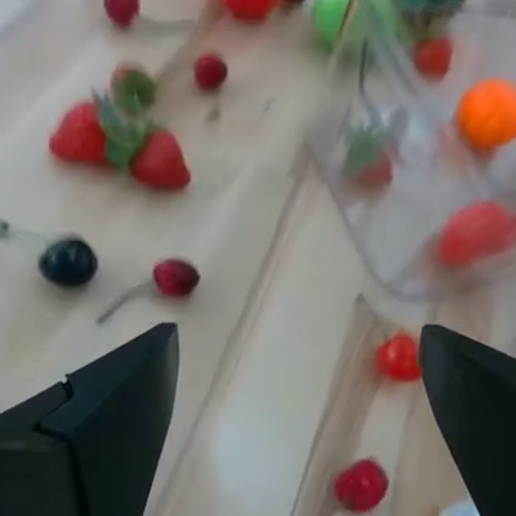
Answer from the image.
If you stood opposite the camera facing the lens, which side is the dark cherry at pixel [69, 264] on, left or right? Right.
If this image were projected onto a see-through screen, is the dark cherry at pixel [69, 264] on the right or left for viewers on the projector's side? Left.
